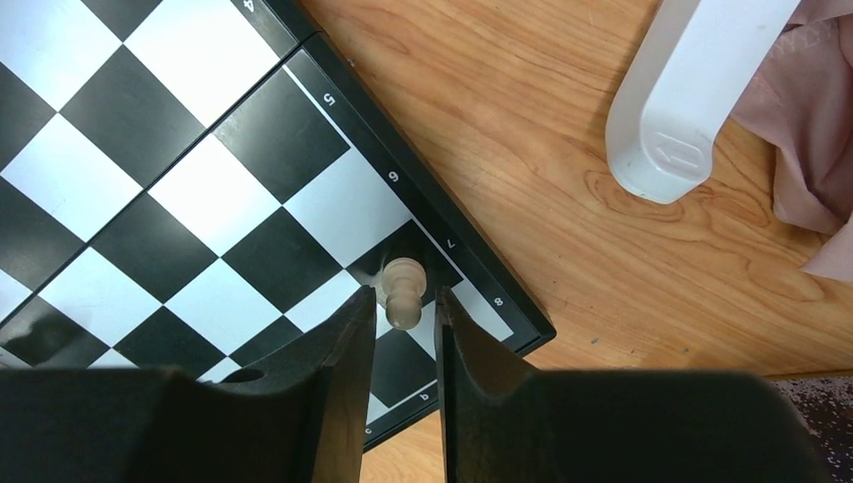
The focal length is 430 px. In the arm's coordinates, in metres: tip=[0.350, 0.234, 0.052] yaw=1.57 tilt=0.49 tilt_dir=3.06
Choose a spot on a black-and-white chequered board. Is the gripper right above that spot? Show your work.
Black-and-white chequered board: at (202, 218)
Going straight down, the gripper lands at: (405, 295)
Error right in the image ≈ -0.069 m
Error up in the image ≈ 0.024 m
Image right, in the arm's axes = (cos(yaw), sin(yaw)) = (cos(1.57), sin(1.57)) = (0.001, 1.000)
Image up, in the arm's axes = (-sin(yaw), cos(yaw)) = (-1.000, 0.001)
Move = error right × image right + error up × image up = -0.069 × (0.001, 1.000) + 0.024 × (-1.000, 0.001) = (-0.024, -0.069) m
New position = tip + move = (0.350, 0.234) + (-0.024, -0.069) = (0.326, 0.165) m
Length of the move = √((-0.024)² + (-0.069)²) = 0.073 m
Lined up (within 0.02 m)? 0.073 ≥ 0.02, so no
